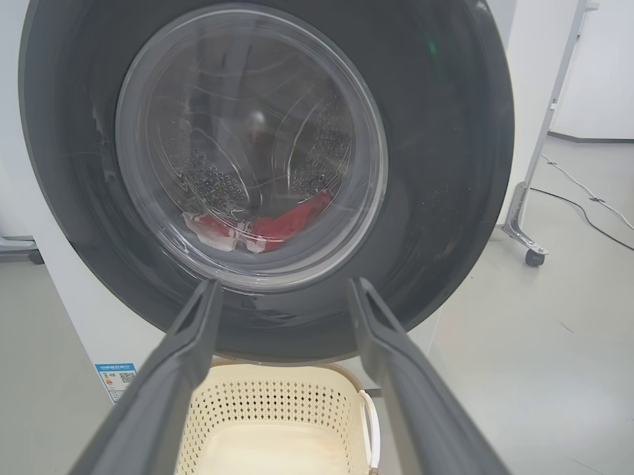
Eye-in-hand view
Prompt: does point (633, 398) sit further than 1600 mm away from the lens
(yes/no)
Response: no

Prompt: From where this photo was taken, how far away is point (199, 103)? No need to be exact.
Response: Looks like 361 mm.

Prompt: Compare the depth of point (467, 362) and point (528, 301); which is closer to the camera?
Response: Going with point (467, 362).

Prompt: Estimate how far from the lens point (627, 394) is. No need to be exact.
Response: 800 mm.

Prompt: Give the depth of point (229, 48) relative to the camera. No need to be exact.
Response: 335 mm or so.

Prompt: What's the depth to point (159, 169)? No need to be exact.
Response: Maybe 369 mm.

